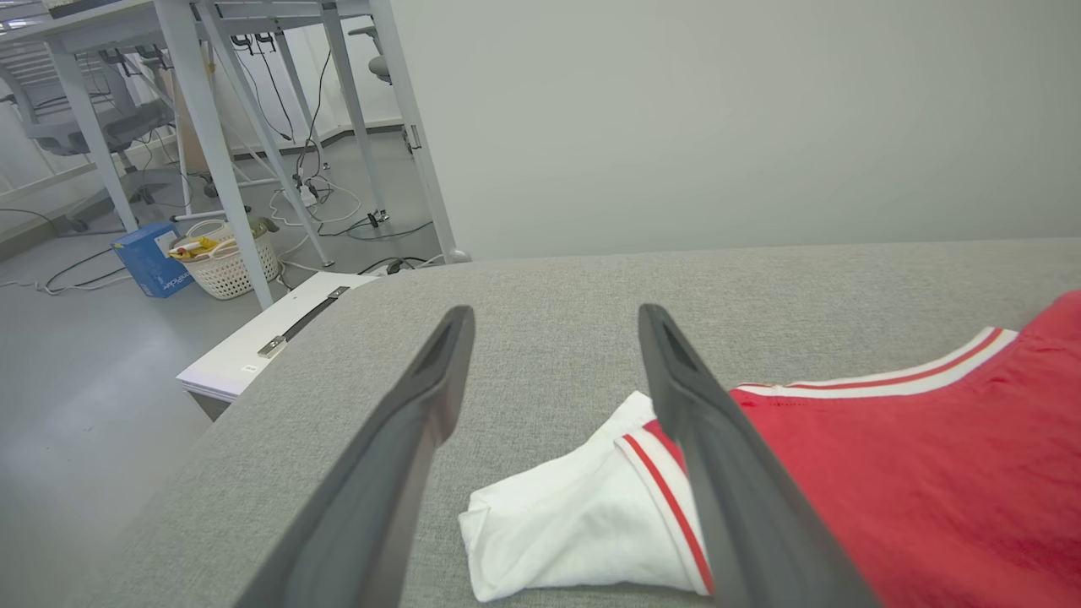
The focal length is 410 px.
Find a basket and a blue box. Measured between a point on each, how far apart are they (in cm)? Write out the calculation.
Basket: pixel (223, 262), depth ≈ 114.5 cm
Blue box: pixel (147, 258), depth ≈ 122.7 cm
Offset across the image ≈ 31.7 cm
Depth offset = 122.7 − 114.5 = 8.2 cm
Total distance = √(offset across the image² + depth offset²) = √(31.7² + 8.2²) = 32.7 cm
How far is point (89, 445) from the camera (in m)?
0.82
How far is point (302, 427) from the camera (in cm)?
27.5
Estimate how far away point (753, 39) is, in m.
0.47
